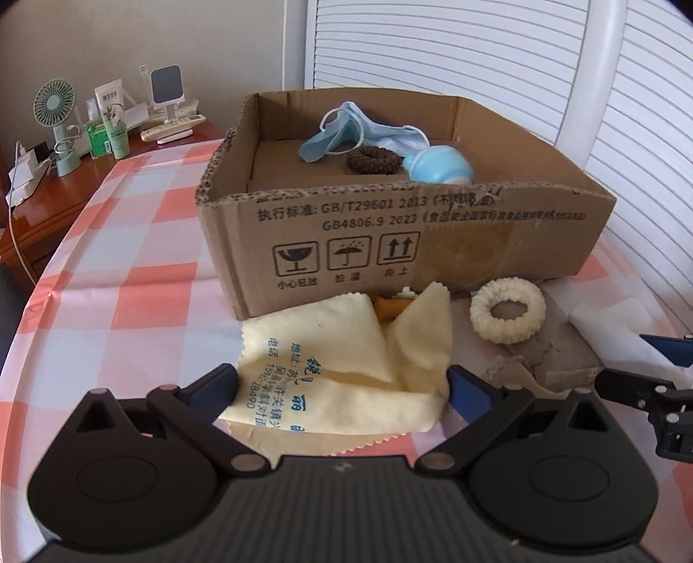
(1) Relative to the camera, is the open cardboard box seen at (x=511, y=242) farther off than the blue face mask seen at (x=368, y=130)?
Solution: No.
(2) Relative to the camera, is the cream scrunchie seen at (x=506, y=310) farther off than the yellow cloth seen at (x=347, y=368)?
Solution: Yes.
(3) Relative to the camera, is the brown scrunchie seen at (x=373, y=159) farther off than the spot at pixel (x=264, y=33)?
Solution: No.
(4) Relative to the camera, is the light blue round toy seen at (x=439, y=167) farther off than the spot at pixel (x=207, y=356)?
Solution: Yes.
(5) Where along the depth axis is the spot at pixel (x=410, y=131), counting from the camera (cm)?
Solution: Approx. 29.3 cm.
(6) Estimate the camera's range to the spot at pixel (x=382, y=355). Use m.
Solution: Approx. 0.137 m.
